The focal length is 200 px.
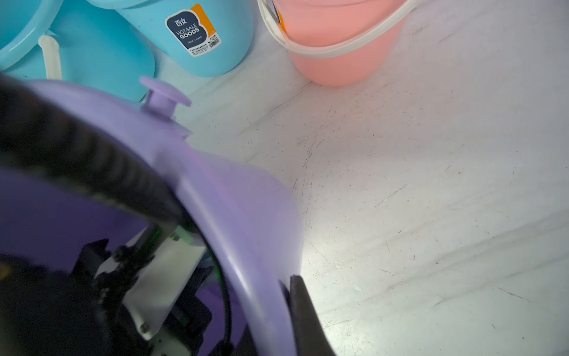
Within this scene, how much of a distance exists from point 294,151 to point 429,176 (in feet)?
0.653

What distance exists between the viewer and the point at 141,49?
0.396 meters

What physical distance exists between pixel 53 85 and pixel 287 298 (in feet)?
0.347

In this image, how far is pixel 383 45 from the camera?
0.257 meters

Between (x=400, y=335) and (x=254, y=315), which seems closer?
(x=254, y=315)

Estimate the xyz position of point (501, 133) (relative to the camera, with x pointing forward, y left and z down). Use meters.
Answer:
(0.274, -0.304, -0.053)

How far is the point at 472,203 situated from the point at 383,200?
0.361ft

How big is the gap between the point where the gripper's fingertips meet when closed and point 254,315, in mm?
38

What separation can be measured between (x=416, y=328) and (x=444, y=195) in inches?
6.61

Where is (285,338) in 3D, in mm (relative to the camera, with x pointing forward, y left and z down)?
(60, -1, 46)

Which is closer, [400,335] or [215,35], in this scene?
[400,335]

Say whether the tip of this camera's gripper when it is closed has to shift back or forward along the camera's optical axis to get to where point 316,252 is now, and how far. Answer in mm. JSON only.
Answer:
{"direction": "forward", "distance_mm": 204}

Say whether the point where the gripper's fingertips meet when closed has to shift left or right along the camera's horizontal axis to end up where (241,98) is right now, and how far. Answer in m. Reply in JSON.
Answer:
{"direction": "left", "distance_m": 0.075}

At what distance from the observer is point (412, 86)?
31.0cm

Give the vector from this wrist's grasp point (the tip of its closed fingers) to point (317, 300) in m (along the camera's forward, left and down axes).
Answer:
(0.193, -0.052, 0.118)

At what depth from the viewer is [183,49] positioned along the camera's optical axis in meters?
0.317

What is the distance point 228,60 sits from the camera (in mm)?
368

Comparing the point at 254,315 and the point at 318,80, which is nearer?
the point at 254,315

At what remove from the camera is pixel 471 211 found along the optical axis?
267 mm

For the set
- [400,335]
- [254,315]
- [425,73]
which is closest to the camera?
[254,315]

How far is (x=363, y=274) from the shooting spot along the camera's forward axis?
11.07 inches

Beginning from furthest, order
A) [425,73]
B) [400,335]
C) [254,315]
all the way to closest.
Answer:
1. [425,73]
2. [400,335]
3. [254,315]

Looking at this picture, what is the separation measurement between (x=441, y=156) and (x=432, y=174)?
0.027 metres

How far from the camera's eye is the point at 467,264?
258 mm

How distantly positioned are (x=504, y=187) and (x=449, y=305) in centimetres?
16.2

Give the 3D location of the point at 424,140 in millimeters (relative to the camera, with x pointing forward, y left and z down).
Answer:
(293, -212, -47)

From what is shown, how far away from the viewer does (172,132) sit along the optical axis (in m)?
0.071
